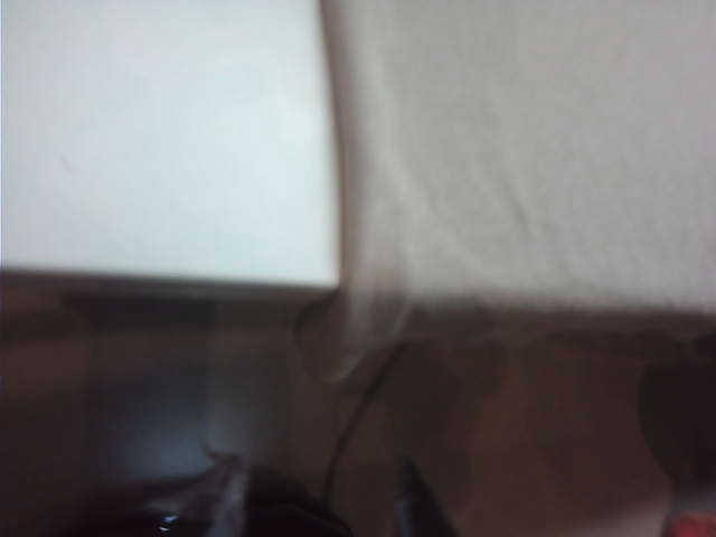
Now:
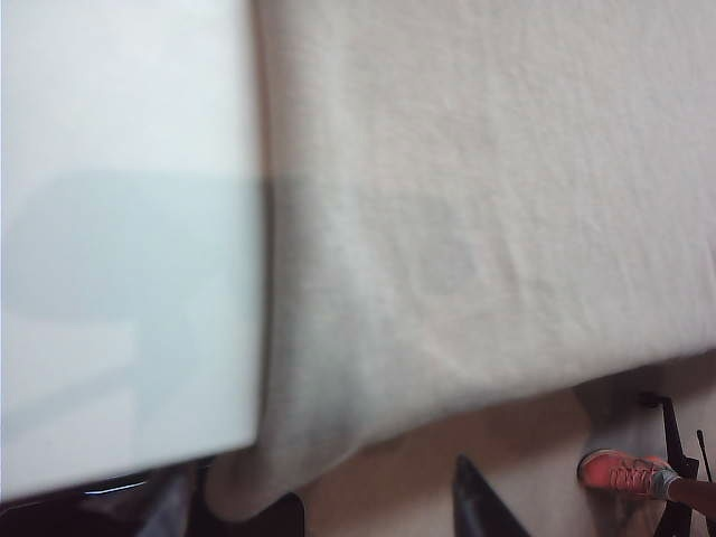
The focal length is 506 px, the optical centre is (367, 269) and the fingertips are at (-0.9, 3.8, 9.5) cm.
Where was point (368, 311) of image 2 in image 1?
[409, 211]
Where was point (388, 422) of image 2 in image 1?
[430, 291]
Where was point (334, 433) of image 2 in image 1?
[391, 288]
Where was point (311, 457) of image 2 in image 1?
[376, 306]
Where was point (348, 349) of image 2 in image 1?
[396, 232]
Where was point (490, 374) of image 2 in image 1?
[509, 279]
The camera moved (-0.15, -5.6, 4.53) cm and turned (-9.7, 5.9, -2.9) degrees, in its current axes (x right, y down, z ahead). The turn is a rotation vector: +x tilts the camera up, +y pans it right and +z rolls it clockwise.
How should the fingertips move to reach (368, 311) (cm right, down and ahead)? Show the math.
Match in image 1: (409, 211)
Lens distortion: small
With the camera's turn undone = (409, 211) rotated by (9.7, -5.9, 2.9) degrees = (362, 123)
Shift in y = 123 - 311 = -188 px
Pixels from centre = 123 - 269 = -146 px
Depth = (focal length * move down - pixels from centre * move ahead) / shift = (506 * (-5.6) - (-146) * 4.53) / (-188) = (-2833.6 - (-661.38)) / (-188) = -2172.22 / (-188) = 11.6 cm
Right of the camera = (x - centre x) * depth / focal length = (368 - 367) * 11.6 / 506 = 0.0 cm
Down from the camera = (y - centre y) * depth / focal length = (311 - 269) * 11.6 / 506 = 1.0 cm
Offset = (right, down, depth) - fingertips = (0.0, 1.0, 11.6) - (-0.9, 3.8, 9.5) = (0.9, -2.8, 2.1) cm
If I closed now, would that point be between the fingertips? no
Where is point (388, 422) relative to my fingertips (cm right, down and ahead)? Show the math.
Match in image 1: (430, 291)
Lens distortion: small
With the camera's turn undone = (430, 291) rotated by (9.7, -5.9, 2.9) degrees = (379, 207)
Shift in y = 207 - 422 = -215 px
Pixels from centre = 207 - 269 = -62 px
Depth = (focal length * move down - pixels from centre * move ahead) / shift = (506 * (-5.6) - (-62) * 4.53) / (-215) = (-2833.6 - (-280.86)) / (-215) = -2552.74 / (-215) = 11.9 cm
Right of the camera = (x - centre x) * depth / focal length = (388 - 367) * 11.9 / 506 = 0.5 cm
Down from the camera = (y - centre y) * depth / focal length = (422 - 269) * 11.9 / 506 = 3.6 cm
Offset = (right, down, depth) - fingertips = (0.5, 3.6, 11.9) - (-0.9, 3.8, 9.5) = (1.4, -0.2, 2.4) cm
If I closed now, would that point be between the fingertips? no
